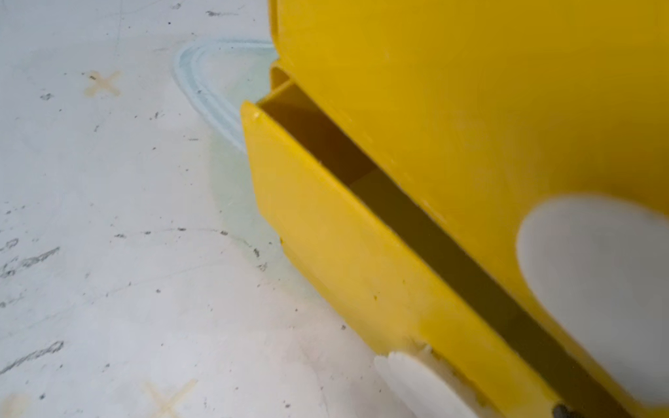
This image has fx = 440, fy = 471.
Between pixel (520, 72) and pixel (112, 292), the one more in the foreground is pixel (520, 72).
Taking depth into account, pixel (520, 72) and pixel (277, 266) are 0.215 metres apart.
The z-distance from the camera to pixel (100, 44) is 0.305 metres.
Measured point to point, pixel (84, 373) and pixel (100, 44) are 0.192 metres apart.
From the lens, pixel (84, 373) is about 0.230 metres away.
